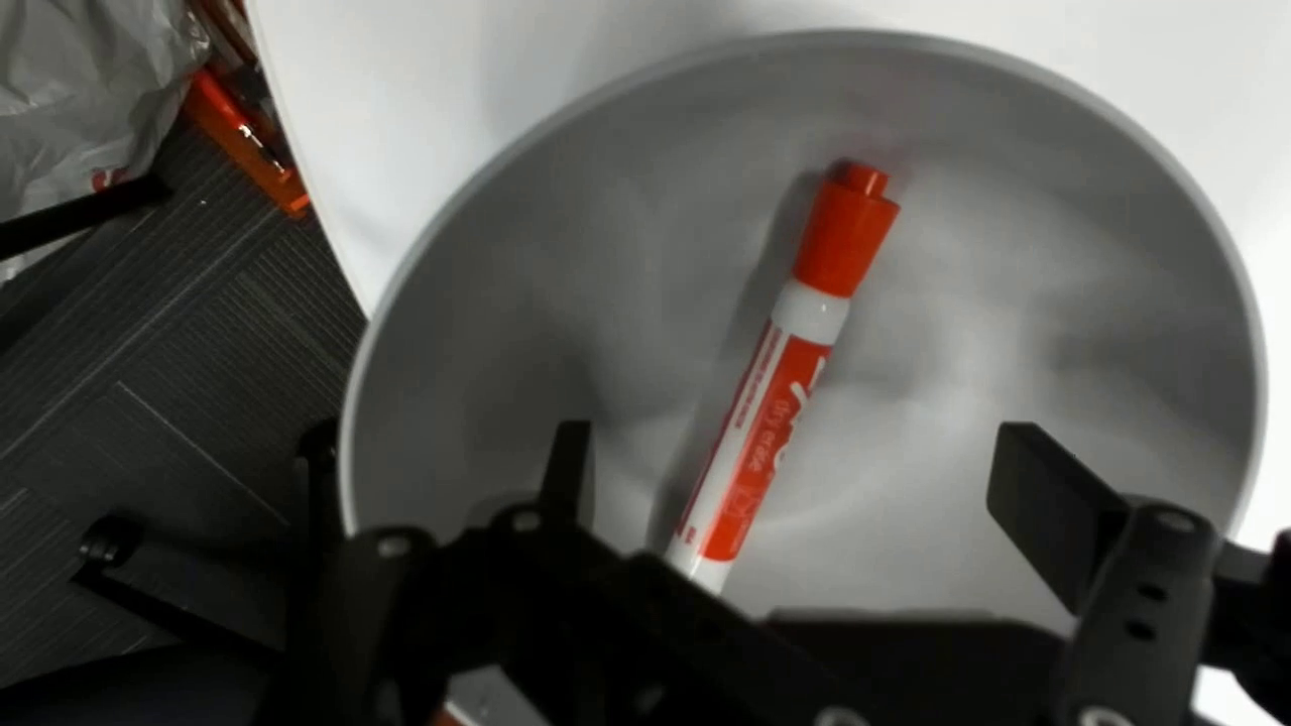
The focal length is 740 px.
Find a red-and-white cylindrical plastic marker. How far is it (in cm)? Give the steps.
Location: (772, 419)
Edge pixels: (751, 361), (812, 389)
Apparent span = sqrt((812 - 751)**2 + (389 - 361)**2) = 67 px
Actual span ~ 1.6 cm
Distance = focal length * actual span / apparent span = 740 * 1.6 / 67 = 17.7 cm
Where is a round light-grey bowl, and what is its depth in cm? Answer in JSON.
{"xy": [626, 232], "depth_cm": 17.0}
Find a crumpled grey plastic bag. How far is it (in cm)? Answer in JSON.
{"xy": [85, 97], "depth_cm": 71.7}
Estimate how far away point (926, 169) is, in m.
0.16
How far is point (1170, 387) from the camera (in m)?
0.15
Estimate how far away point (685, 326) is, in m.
0.19
